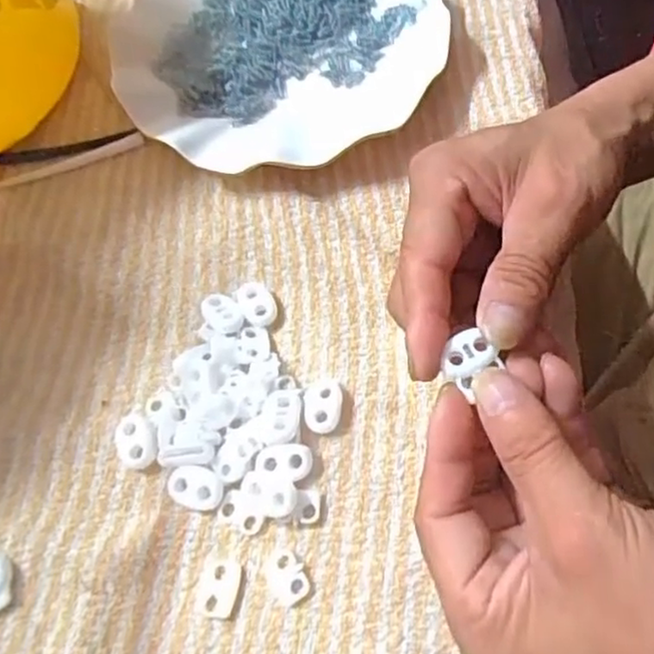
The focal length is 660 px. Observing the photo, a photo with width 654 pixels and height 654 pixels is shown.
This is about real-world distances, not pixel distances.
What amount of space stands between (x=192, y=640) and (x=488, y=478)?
0.124m

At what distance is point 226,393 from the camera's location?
0.967ft

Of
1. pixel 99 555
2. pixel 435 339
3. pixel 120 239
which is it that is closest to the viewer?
pixel 435 339

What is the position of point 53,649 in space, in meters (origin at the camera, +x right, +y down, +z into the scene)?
(-0.096, 0.113, 0.279)

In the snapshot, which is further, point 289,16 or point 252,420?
point 289,16

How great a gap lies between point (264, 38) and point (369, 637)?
0.991 ft

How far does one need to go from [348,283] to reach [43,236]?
0.156 m

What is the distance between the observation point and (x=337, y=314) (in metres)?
0.313

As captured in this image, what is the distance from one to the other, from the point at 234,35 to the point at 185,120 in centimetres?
6.7

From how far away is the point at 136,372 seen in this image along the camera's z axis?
0.317m

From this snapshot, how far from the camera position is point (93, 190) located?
35.8 cm

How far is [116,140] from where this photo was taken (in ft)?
1.190

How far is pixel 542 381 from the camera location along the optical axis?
235mm

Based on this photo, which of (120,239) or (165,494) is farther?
(120,239)

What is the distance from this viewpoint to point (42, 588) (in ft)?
0.943

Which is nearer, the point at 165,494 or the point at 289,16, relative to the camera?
the point at 165,494

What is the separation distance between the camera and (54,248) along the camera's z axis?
0.346 meters

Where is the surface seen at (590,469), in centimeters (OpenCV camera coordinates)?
(9.6, 5.1, 24.3)

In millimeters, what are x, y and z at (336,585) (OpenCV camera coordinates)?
(5, 95, 272)

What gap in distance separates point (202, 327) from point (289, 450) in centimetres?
7.1

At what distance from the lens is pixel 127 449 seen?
29.6 cm

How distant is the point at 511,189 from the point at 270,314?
12.6 centimetres

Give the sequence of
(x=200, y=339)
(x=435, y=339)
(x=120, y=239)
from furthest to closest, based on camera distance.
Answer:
1. (x=120, y=239)
2. (x=200, y=339)
3. (x=435, y=339)
